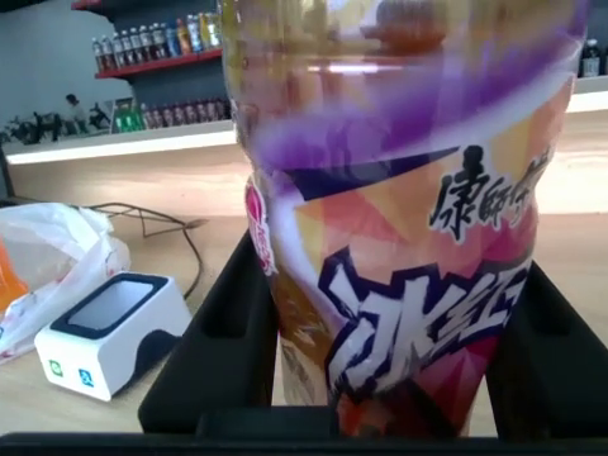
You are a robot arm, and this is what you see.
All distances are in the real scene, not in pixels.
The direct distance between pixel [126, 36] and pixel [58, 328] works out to 100.9 in.
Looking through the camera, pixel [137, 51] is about 99.2 in away.
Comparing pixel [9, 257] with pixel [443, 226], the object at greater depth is pixel [9, 257].
